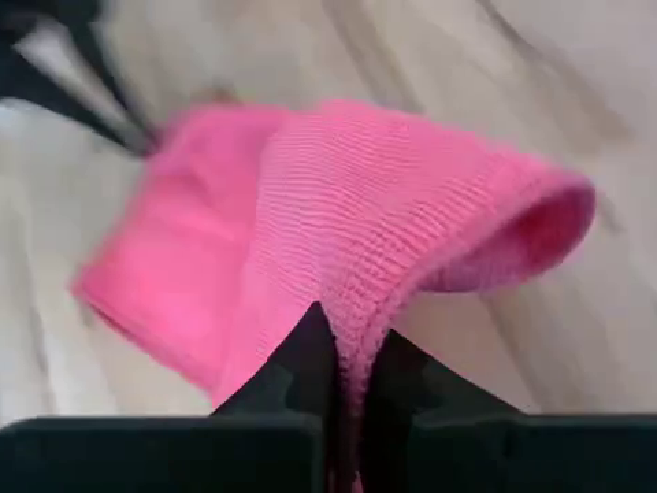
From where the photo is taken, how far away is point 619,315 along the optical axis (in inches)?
7.26

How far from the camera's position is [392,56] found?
0.23 meters

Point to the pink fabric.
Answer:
(368, 221)

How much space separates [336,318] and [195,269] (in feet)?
0.52

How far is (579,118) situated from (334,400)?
0.19 m

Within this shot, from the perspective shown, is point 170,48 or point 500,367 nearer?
point 500,367

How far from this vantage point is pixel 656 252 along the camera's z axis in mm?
185

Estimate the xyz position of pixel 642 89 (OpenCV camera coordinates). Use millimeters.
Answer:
(133, -67, 197)

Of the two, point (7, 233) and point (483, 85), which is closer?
point (483, 85)

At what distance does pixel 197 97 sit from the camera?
0.870 feet

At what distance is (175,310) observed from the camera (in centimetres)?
22.9

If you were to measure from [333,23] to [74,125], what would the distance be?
0.19 meters

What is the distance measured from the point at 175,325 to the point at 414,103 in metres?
0.17

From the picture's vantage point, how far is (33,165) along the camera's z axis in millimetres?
297

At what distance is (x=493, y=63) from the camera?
21.7 cm

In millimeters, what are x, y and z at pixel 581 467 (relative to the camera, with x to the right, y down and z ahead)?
(20, 18, 37)

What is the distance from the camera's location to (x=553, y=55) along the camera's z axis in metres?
0.21

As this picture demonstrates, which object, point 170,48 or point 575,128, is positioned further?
point 170,48
